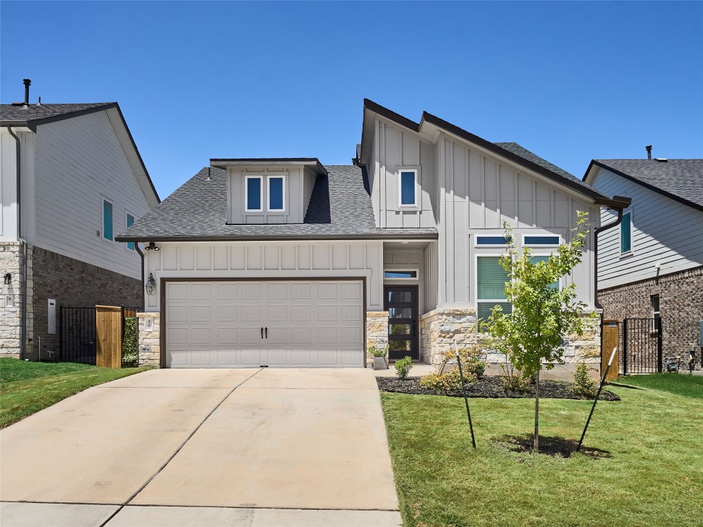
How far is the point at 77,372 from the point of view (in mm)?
14297

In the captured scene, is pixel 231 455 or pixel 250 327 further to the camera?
pixel 250 327

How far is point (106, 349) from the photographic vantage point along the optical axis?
15.9 meters

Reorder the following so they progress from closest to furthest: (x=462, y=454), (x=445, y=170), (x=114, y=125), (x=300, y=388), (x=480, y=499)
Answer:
(x=480, y=499) → (x=462, y=454) → (x=300, y=388) → (x=445, y=170) → (x=114, y=125)

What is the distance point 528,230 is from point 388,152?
4.22 meters

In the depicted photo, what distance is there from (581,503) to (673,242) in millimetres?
14494

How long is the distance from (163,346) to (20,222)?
529cm

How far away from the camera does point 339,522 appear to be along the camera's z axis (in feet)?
19.9

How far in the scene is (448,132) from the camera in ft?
49.6

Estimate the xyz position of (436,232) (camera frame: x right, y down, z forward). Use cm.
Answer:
(218, -78, 1541)

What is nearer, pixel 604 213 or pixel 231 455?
pixel 231 455

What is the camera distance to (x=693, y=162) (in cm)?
2205

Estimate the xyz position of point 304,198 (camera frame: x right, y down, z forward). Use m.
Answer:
(-1.31, -1.81, 16.89)

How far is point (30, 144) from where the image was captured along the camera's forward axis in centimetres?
1678

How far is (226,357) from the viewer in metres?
15.7

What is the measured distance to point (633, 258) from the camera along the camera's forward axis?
20984 mm

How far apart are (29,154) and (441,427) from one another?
45.8ft

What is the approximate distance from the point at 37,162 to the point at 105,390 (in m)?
8.34

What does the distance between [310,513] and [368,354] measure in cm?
929

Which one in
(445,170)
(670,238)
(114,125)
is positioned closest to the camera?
(445,170)

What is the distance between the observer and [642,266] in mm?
20359

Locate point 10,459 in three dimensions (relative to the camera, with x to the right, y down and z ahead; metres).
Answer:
(-4.54, 2.61, 8.05)

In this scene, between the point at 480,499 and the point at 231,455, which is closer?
the point at 480,499
